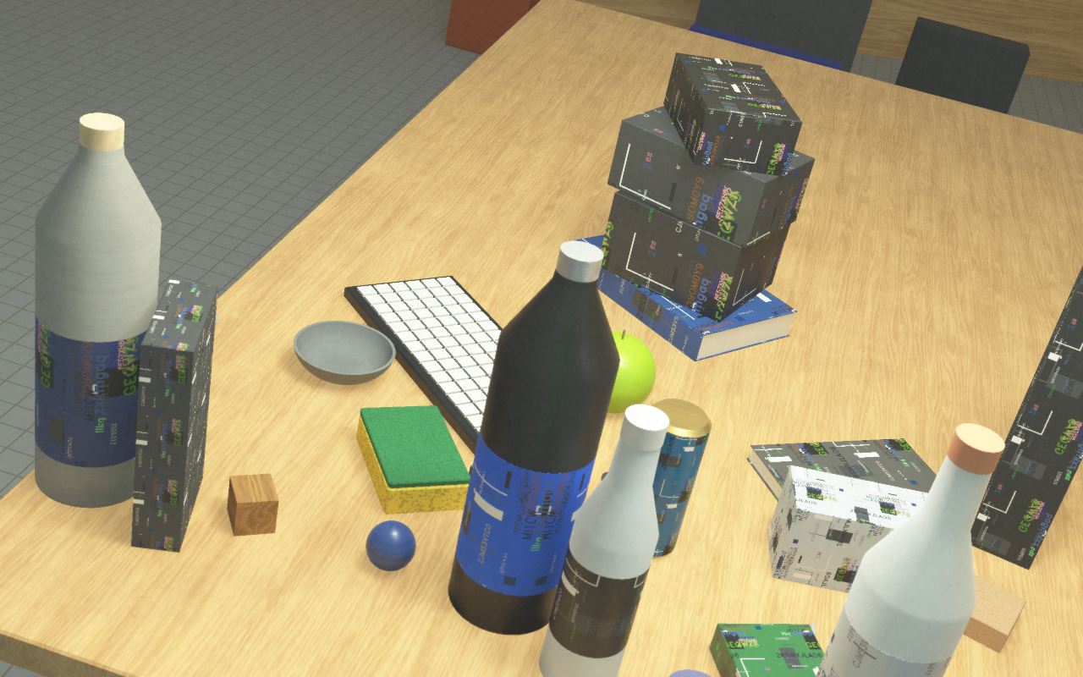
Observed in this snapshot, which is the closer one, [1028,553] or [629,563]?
[629,563]

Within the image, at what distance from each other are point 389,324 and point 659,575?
0.406 m

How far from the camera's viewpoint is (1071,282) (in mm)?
1842

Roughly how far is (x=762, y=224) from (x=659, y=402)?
391 millimetres

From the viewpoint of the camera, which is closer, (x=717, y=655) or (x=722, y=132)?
(x=717, y=655)

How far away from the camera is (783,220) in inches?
58.10

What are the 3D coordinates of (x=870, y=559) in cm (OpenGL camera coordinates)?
(21.4, -14.4, -87.3)

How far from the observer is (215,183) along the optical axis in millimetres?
2976

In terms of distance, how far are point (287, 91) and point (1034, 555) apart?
8.809ft

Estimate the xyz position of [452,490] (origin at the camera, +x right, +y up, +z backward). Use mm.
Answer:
(-75, -128, -1135)

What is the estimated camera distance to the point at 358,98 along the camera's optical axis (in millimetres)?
3572

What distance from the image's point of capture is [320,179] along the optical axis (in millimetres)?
3094

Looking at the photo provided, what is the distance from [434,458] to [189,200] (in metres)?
1.893

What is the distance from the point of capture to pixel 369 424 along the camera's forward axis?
1176mm

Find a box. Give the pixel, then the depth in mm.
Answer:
(832, 525), 1121 mm

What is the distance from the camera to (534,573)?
3.286ft

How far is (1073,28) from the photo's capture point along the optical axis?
498.5 centimetres

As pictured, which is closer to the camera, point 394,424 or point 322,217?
point 394,424
